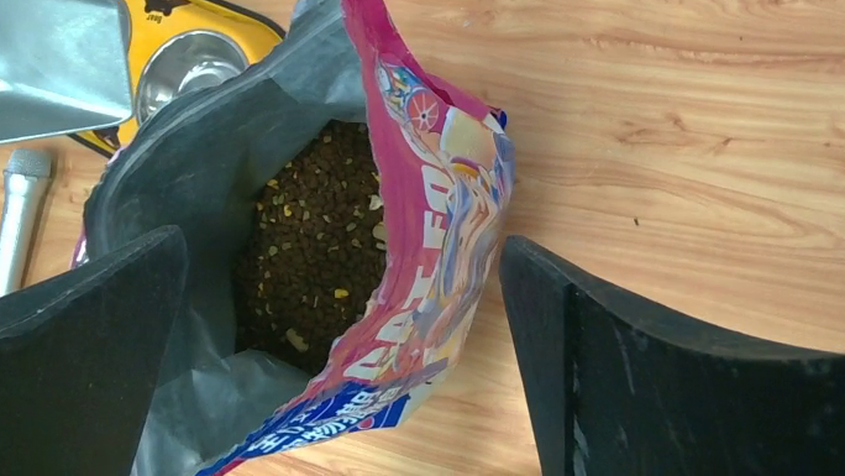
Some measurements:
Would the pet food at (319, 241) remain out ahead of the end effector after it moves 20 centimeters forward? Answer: No.
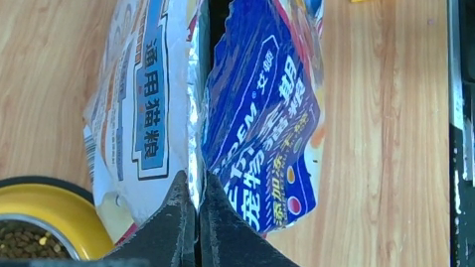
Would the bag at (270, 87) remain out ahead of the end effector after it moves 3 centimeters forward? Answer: Yes.
